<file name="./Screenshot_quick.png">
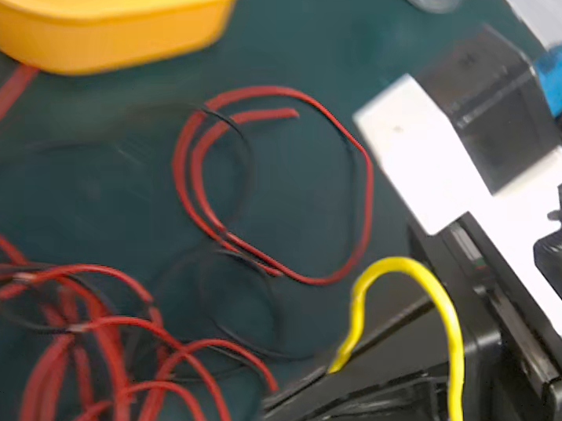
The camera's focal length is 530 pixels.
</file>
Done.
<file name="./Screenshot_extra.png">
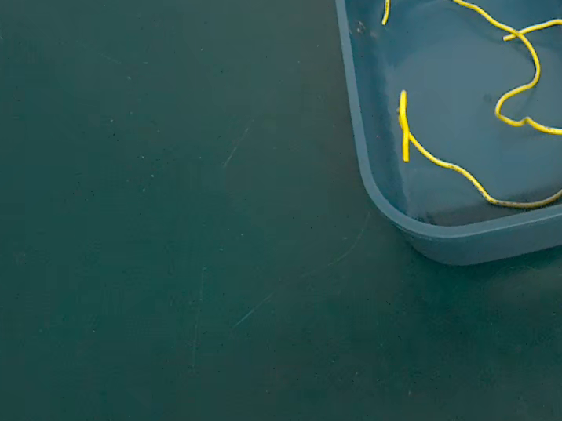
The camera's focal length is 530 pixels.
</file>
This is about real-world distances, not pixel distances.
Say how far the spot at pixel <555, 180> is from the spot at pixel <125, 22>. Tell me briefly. My estimate is 37.0 cm.
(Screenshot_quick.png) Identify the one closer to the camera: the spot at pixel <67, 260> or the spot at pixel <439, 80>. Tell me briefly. Going with the spot at pixel <439, 80>.
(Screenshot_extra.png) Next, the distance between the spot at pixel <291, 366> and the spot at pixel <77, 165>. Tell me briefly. 22.6 cm
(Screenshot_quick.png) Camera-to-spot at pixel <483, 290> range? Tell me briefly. It's 17.9 cm away.
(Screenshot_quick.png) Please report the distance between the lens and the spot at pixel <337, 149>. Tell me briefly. Maybe 40.5 cm.
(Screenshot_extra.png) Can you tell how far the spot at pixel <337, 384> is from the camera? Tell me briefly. I'd estimate 29.6 cm.
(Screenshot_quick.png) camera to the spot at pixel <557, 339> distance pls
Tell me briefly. Approximately 15.3 cm.
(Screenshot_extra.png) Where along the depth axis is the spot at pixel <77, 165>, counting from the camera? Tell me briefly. Its depth is about 44.6 cm.
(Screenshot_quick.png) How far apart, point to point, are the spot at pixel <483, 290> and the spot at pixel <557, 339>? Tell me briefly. Around 3.3 cm.
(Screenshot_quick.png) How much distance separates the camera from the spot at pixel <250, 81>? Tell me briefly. Its depth is about 41.0 cm.
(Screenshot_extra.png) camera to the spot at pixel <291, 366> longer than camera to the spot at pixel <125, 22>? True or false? false
